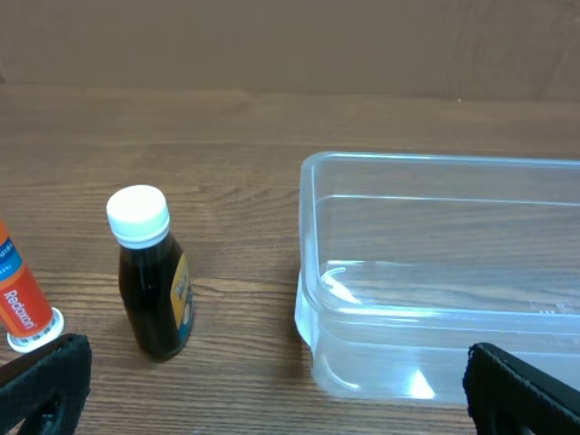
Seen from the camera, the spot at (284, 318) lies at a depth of 28.1 cm.
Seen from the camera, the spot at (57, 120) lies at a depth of 49.6 cm.
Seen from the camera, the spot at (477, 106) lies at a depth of 57.2 cm.
